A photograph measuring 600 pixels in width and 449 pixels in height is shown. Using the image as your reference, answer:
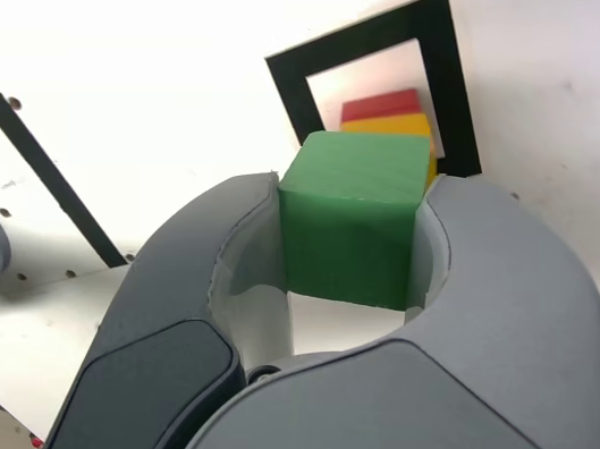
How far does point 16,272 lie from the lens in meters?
0.374

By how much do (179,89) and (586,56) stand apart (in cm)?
21.7

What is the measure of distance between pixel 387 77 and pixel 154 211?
0.183 m

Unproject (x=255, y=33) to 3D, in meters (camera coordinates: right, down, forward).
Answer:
(-0.024, -0.103, 0.236)

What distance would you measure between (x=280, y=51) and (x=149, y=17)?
0.075 m

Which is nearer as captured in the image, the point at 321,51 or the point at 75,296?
the point at 321,51

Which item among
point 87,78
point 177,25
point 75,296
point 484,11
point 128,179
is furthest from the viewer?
point 75,296

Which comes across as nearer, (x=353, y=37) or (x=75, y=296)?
(x=353, y=37)

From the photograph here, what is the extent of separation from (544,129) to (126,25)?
24.0 cm

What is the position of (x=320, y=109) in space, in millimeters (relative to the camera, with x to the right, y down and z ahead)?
(12, -67, 256)

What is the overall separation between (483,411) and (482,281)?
0.024m

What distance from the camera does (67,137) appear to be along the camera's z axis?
288 mm

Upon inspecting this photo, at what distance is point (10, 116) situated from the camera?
284 mm

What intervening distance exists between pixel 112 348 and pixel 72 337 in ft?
1.327

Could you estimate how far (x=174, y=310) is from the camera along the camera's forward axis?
0.252 feet

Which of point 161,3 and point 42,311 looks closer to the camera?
point 161,3

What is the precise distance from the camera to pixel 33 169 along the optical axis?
0.307m

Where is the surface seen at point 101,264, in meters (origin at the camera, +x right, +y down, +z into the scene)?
(-0.162, 0.033, 0.354)

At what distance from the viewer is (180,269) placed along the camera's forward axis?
8.5 centimetres

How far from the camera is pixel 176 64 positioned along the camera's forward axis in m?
0.251

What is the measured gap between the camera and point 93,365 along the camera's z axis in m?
0.069

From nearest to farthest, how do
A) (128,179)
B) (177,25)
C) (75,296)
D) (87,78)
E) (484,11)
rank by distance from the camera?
(484,11), (177,25), (87,78), (128,179), (75,296)

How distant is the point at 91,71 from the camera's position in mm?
260
